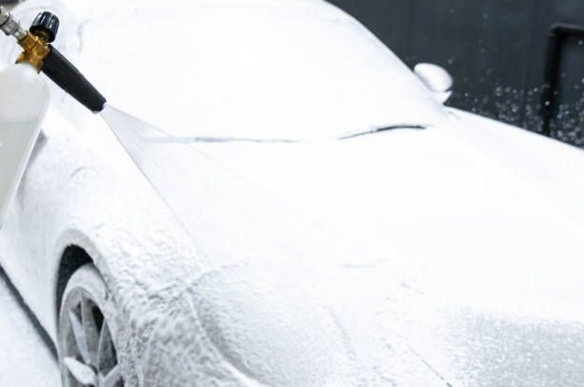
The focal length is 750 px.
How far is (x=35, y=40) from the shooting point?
3.10 ft

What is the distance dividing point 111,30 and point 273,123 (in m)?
0.60

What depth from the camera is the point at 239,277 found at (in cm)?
133

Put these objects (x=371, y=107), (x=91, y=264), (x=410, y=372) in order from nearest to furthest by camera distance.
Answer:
(x=410, y=372) → (x=91, y=264) → (x=371, y=107)

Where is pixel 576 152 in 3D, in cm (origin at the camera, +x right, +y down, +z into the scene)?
(86, -12, 234)

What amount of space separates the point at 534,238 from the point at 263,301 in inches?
27.1

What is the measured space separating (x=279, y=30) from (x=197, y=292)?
1232mm

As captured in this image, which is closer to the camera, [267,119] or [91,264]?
[91,264]

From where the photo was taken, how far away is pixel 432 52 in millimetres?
5127

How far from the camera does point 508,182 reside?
6.29 ft

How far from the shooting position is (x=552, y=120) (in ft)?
14.3

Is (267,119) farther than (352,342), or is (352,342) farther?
(267,119)

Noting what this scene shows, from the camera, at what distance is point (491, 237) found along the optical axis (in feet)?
5.35

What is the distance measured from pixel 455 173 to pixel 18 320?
1.48 metres

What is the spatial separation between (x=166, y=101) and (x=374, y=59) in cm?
79

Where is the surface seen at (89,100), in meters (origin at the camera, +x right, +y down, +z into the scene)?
(-0.28, -0.13, 1.02)

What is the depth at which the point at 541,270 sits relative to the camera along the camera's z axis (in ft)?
5.11

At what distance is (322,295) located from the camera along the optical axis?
1.34 m

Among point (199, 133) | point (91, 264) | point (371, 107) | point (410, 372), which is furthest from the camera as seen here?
point (371, 107)

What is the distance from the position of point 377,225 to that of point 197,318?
49cm

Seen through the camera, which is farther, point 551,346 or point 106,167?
point 106,167

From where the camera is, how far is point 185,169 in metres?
1.72

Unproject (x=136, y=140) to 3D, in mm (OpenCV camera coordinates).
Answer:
(-359, -122, 1721)
